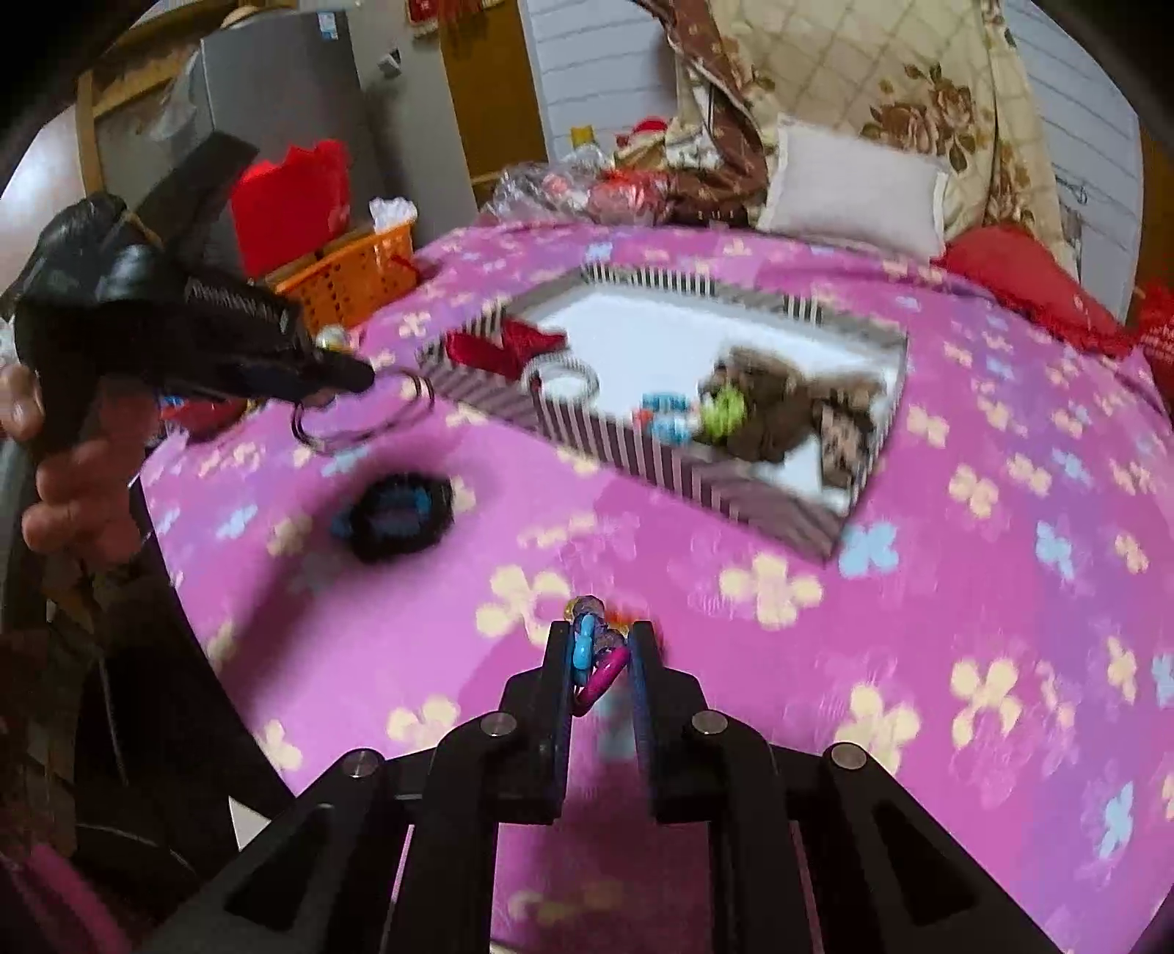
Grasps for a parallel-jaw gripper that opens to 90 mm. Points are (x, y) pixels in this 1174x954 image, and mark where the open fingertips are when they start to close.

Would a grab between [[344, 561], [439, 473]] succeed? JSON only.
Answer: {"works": true}

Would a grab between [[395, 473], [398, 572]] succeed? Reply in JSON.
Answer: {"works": true}

